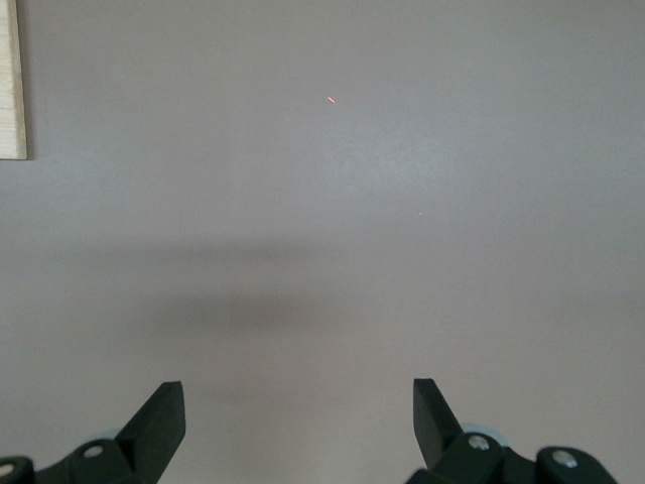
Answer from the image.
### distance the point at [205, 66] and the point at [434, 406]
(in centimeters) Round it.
52cm.

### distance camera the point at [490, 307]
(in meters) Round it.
0.55m.

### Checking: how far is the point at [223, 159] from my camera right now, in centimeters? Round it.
53cm.

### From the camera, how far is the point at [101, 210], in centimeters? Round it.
54cm.

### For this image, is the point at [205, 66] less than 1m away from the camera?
Yes.

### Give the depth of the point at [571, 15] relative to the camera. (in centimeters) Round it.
51cm.

